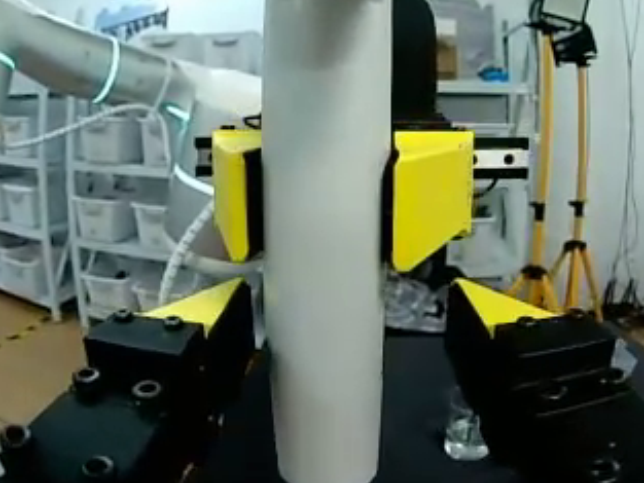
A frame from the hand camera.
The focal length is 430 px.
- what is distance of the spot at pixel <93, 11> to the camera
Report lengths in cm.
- 236cm
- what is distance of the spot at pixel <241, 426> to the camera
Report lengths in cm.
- 54cm
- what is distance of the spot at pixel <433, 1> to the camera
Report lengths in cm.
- 209cm
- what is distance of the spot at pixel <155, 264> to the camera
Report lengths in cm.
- 240cm
